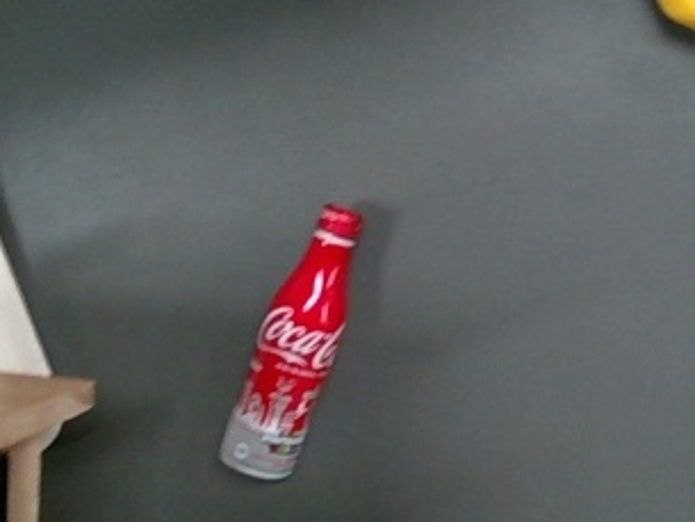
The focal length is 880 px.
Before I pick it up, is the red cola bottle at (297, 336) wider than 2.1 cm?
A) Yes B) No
A)
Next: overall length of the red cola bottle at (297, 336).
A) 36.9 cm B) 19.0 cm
B)
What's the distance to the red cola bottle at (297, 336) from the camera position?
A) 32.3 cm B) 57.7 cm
B)
